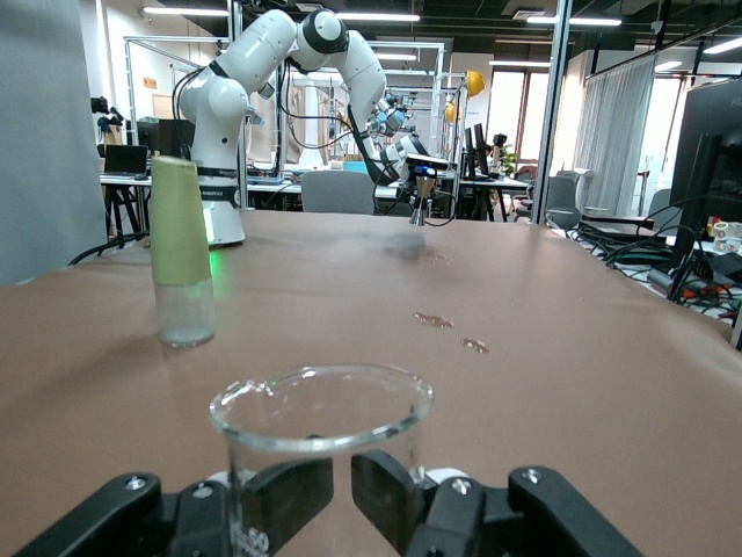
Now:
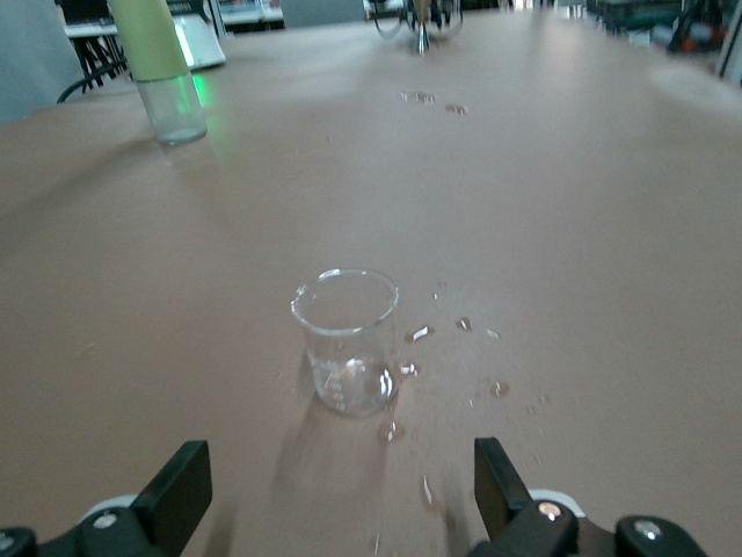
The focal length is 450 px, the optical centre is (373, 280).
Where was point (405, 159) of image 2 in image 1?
[424, 411]
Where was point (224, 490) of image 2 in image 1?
out of view
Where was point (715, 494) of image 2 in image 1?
out of view
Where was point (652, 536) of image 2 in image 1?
on the gripper
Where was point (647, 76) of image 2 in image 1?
[655, 323]
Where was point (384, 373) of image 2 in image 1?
out of view
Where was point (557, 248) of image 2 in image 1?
out of view
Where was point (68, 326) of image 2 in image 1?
out of view
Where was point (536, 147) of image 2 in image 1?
[564, 414]
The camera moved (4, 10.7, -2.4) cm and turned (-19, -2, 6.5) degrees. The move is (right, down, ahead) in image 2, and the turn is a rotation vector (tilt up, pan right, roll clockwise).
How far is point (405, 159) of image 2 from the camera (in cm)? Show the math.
Same point in image 1: (424, 411)
Lens distortion: small
Without the rotation = (424, 411) rotated by (19, 2, -6.5) degrees = (444, 252)
Shift in y = 252 - 159 = 93 px
Pixels from centre = 252 - 280 = -28 px
Depth = (focal length * move down - pixels from centre * move ahead) / shift = (450 * 10.7 - (-28) * (-2.4)) / 93 = (4815 - 67.2) / 93 = 4747.8 / 93 = 51.1 cm
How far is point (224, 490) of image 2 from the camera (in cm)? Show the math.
Same point in image 1: out of view, so can't triangulate
Depth by eye ≈ 20.5 cm
